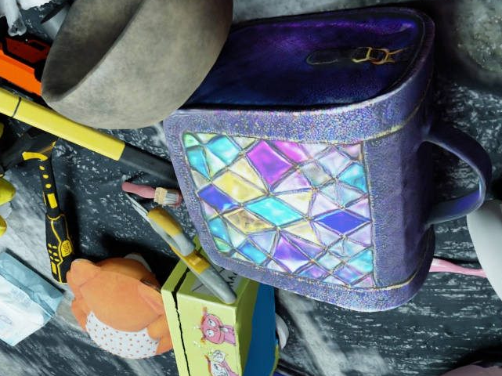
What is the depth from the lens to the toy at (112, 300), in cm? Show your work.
Edge pixels: (71, 306), (164, 306)
Physical size parallel to the image plane ≈ 11.5 cm
Size in the image = 164 − 71 = 93 px
Focal length ≈ 720 px
Depth = focal length × physical size ÷ size in the image = 720 × 11.5 ÷ 93 = 89.0 cm
